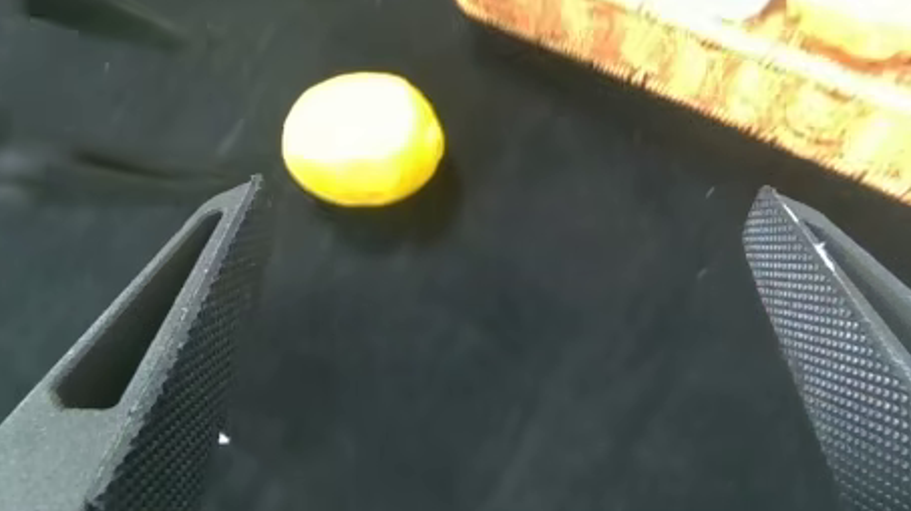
- For my lab report, what is the width of the lemon at [358, 139], in m?
- 0.080 m
- How far away from the viewer does the lemon at [358, 139] sit, in m?
- 0.311 m
